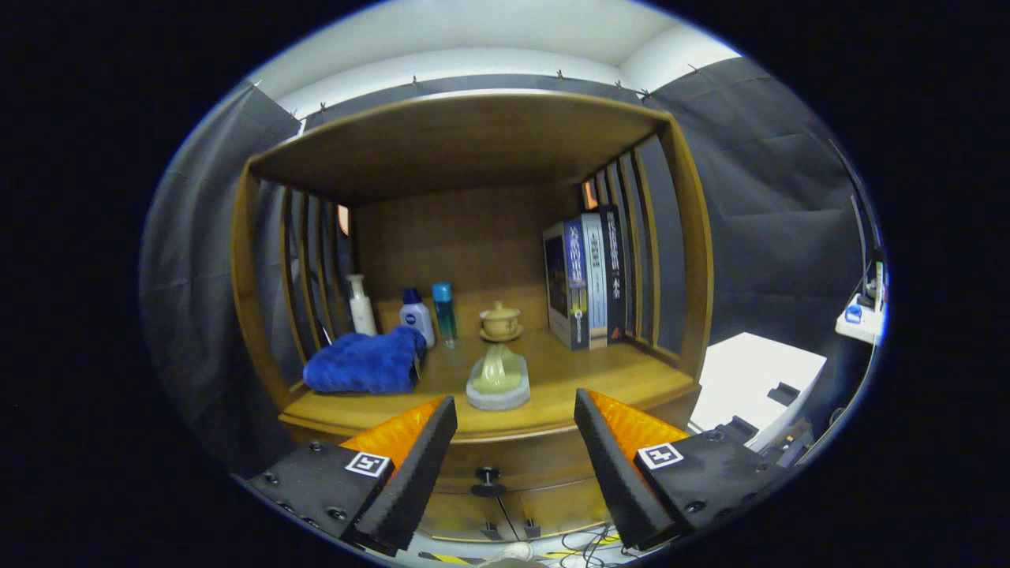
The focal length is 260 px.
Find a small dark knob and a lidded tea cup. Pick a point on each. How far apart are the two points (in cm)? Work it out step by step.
Small dark knob: pixel (488, 475), depth ~ 21.5 cm
Lidded tea cup: pixel (501, 323), depth ~ 48.3 cm
Difference across the image ~ 16.6 cm
Depth difference = 48.3 - 21.5 = 26.8 cm
Total distance = sqrt(difference across the image**2 + depth difference**2) = sqrt(16.6**2 + 26.8**2) = 31.5 cm
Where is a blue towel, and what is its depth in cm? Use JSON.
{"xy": [364, 364], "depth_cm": 28.3}
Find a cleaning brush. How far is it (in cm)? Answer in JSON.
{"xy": [497, 379], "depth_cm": 26.9}
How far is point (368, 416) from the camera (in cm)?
23.7
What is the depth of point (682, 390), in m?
0.24
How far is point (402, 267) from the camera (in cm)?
52.6
